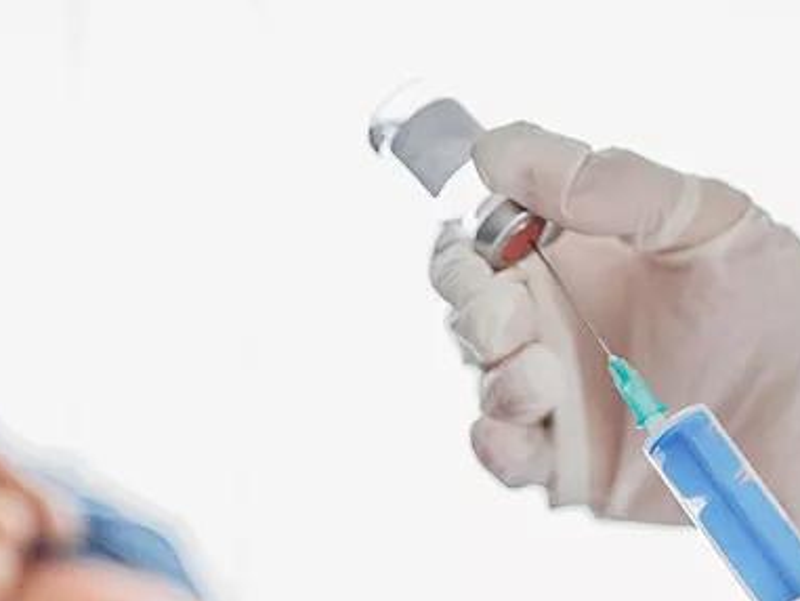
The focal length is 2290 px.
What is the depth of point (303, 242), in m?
0.526
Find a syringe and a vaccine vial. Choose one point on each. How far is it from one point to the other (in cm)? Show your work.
Syringe: at (727, 499), depth ≈ 46.4 cm
Vaccine vial: at (452, 173), depth ≈ 49.8 cm
Difference across the image ≈ 9.1 cm
Depth difference = 49.8 - 46.4 = 3.4 cm
Straight-line distance = √(difference across the image² + depth difference²) = √(9.1² + 3.4²) = 9.7 cm
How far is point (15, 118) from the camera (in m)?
0.511
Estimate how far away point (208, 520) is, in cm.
52.4
